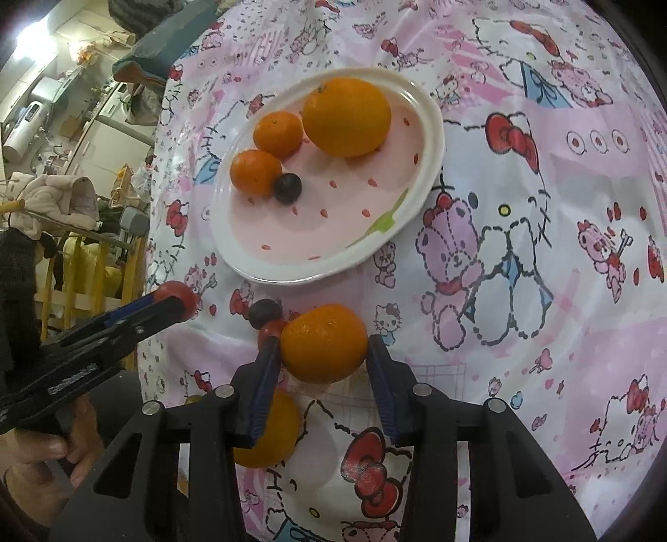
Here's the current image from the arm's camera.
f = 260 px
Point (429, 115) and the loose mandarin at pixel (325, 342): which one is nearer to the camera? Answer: the loose mandarin at pixel (325, 342)
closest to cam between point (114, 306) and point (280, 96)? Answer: point (280, 96)
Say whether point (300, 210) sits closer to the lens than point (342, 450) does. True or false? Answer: false
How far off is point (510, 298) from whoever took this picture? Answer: 4.1 in
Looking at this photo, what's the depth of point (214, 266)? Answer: 8.5 in
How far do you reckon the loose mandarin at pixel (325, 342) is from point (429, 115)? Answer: 5.9 in
